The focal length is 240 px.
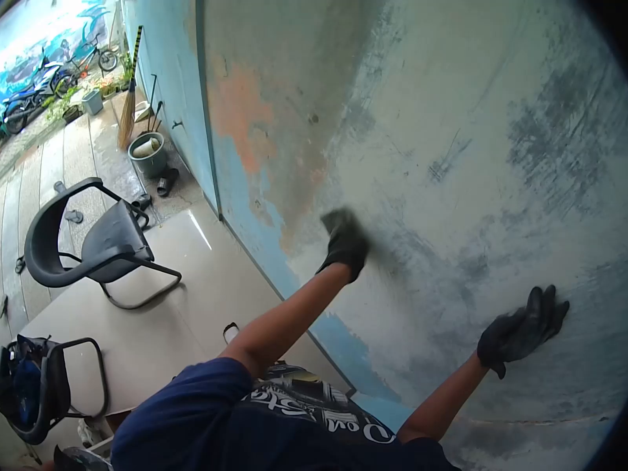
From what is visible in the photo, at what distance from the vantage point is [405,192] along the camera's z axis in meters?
0.379

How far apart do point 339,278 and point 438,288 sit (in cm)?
19.9

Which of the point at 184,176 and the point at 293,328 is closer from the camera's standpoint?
the point at 293,328

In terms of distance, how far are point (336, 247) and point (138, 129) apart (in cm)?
252.7

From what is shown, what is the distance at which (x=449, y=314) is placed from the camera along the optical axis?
1.374 ft

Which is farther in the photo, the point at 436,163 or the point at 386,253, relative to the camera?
the point at 386,253

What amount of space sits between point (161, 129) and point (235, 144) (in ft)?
5.444

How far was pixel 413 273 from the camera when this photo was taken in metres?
0.460

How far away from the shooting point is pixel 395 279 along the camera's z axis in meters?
0.517

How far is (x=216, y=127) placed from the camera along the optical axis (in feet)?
2.875

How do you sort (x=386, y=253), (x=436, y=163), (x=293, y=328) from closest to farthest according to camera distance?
(x=436, y=163) → (x=293, y=328) → (x=386, y=253)

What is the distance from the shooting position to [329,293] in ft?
1.371

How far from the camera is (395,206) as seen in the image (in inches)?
16.36

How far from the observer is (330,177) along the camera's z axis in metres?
0.516

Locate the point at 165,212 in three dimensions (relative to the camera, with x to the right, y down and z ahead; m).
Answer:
(-1.087, -0.178, 1.530)

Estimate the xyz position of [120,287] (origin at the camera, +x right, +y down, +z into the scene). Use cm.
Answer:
(-127.5, 34.6, 119.7)

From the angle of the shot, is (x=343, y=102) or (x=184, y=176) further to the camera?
(x=184, y=176)

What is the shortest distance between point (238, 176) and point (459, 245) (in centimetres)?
87.6

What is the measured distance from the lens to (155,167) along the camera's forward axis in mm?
1618

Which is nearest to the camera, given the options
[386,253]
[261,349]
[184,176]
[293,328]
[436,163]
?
[436,163]

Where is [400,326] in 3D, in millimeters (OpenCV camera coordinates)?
(236, 241, 584)

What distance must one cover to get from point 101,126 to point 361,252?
3.135 metres

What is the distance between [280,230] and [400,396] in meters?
0.868
